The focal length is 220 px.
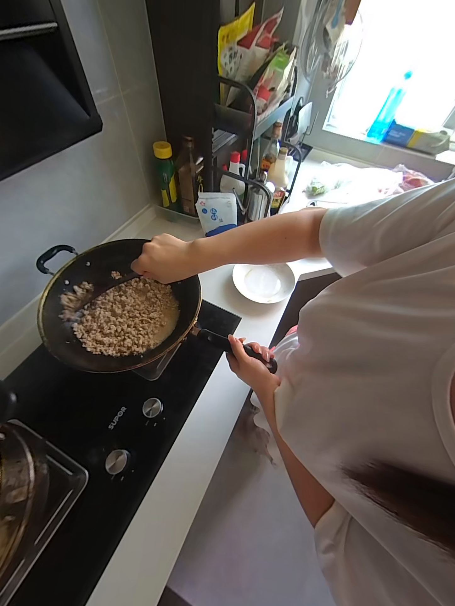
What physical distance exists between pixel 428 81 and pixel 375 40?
1.061 feet

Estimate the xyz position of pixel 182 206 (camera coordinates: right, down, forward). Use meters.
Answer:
(-0.162, -0.348, 0.790)

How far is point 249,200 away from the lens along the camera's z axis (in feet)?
2.502

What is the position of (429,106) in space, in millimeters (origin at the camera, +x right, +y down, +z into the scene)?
(862, -840, 941)

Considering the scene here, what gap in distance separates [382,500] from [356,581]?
14.4 centimetres

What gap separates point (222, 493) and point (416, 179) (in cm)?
170.8

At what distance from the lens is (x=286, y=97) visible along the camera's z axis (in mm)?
673

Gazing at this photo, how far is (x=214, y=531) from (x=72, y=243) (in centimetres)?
130.0

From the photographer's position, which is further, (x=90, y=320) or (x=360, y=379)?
(x=90, y=320)

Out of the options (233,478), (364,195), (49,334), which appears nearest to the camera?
(49,334)

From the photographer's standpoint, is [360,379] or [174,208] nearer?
[360,379]

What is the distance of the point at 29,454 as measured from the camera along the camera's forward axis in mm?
345

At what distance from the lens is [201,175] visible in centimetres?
74.3

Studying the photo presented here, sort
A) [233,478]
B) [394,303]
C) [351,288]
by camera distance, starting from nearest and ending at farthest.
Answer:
[394,303] → [351,288] → [233,478]

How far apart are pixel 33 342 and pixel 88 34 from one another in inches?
27.56

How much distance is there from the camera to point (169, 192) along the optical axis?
0.735m

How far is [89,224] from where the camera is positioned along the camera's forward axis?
2.057ft

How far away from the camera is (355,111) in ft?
3.324

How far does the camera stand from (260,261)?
376 mm

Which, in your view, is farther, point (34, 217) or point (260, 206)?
point (260, 206)

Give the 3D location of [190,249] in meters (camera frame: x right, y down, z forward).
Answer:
(-0.058, -0.084, 0.343)

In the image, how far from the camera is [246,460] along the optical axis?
1.162 m

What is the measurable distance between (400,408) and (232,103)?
727 millimetres
